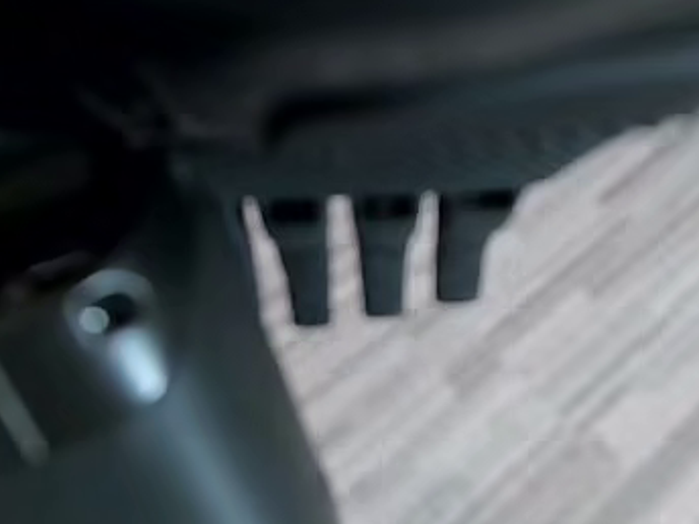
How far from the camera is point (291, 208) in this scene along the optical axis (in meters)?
0.090

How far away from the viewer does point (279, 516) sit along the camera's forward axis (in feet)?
0.253

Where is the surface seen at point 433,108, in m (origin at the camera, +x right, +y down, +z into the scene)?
(0.008, -0.015, 0.061)

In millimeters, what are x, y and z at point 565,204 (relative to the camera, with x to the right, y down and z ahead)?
(240, -64, 672)

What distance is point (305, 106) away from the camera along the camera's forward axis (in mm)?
61

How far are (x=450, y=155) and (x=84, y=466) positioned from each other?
5.0cm

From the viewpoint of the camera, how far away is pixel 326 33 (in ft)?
0.178

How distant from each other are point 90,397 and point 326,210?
0.043 metres

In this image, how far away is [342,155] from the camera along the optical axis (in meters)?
0.067

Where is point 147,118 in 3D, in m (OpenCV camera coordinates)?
(-0.020, -0.014, 0.064)

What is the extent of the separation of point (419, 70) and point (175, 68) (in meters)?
0.022

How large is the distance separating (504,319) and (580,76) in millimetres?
577

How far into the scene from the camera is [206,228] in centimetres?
7.3

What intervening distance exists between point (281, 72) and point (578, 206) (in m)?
0.667

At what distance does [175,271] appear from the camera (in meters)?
0.067

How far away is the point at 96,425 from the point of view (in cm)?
6.1

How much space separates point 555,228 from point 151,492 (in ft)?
2.121

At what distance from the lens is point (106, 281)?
0.196ft
